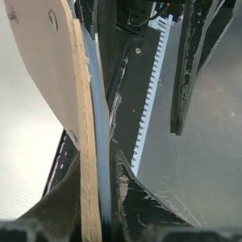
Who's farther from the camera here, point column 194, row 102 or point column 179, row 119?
Point column 194, row 102 is further away.
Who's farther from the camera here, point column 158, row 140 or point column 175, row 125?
Point column 158, row 140 is further away.
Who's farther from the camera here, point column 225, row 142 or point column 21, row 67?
Point column 225, row 142 is further away.
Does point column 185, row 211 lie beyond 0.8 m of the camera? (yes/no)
No
